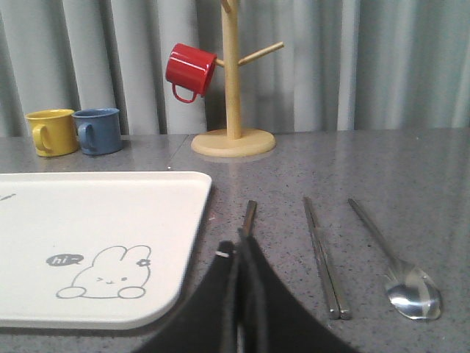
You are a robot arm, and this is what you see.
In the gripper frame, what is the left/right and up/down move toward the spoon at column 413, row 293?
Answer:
12.5 centimeters to the right; 10.4 centimeters down.
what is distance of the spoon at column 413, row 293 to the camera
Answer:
Around 25.9 centimeters.
